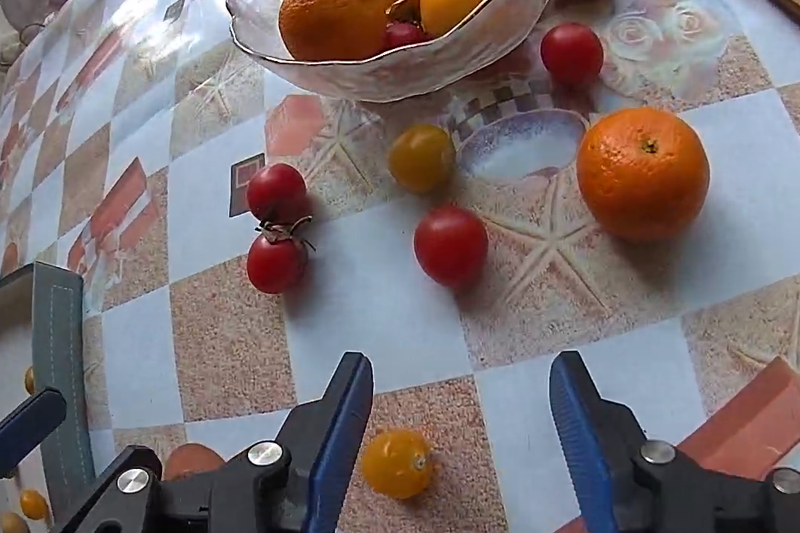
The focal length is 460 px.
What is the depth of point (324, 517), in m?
0.068
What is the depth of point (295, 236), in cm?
17.0
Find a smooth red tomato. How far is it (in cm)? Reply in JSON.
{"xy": [275, 194], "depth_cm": 15.5}
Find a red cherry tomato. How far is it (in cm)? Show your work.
Location: (452, 238)
Endpoints: (438, 282), (462, 209)
Apparent size = sqrt((462 - 438)**2 + (282 - 209)**2) = 77 px
Actual size ~ 2.3 cm
Depth = focal length * actual size / apparent size = 460 * 2.3 / 77 = 13.7 cm
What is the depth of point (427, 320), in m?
0.149
